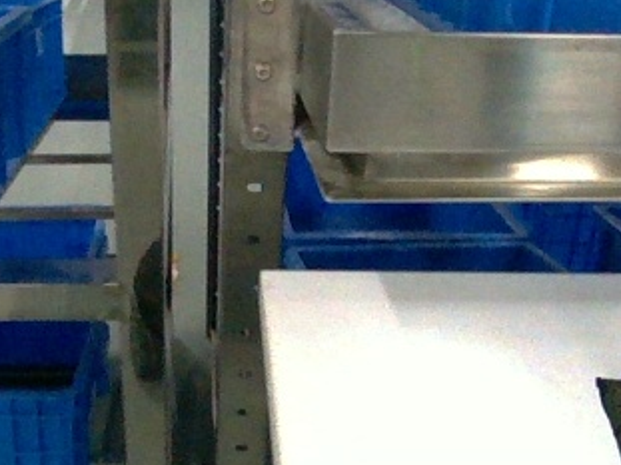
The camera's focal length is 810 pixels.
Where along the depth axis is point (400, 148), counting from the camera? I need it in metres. It's 0.477 m away.
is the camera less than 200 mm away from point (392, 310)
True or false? False.
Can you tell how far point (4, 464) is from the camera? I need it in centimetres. It's about 88.6 cm away.
